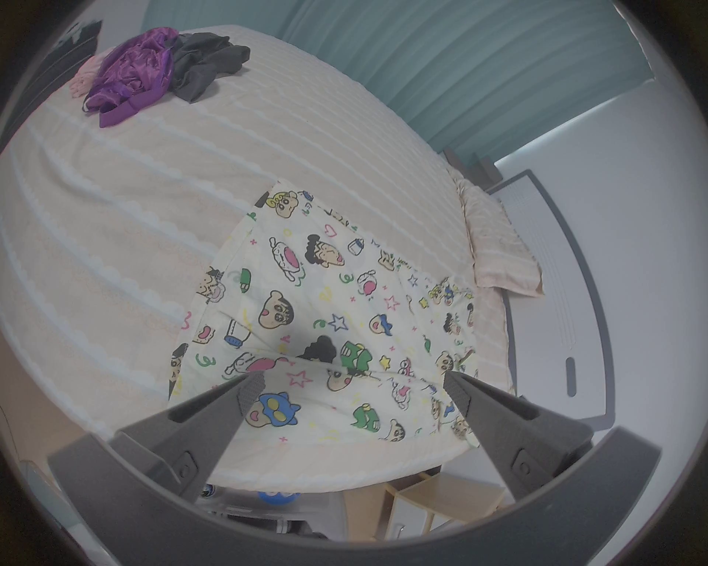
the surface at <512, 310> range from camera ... 77.8 cm
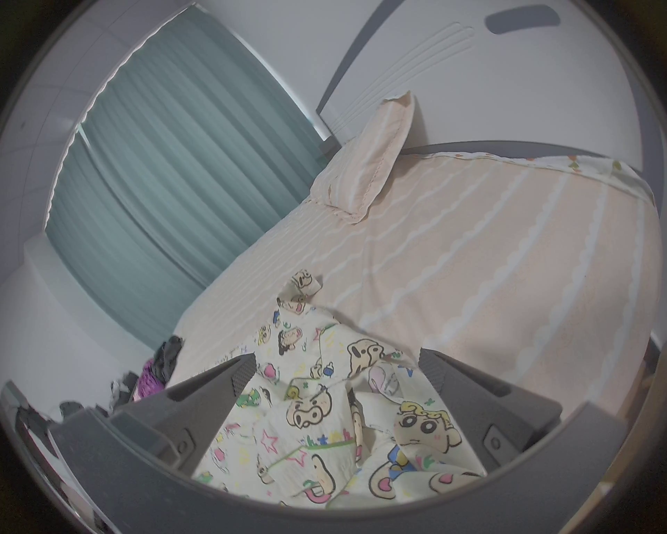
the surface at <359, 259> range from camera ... 33.8 cm
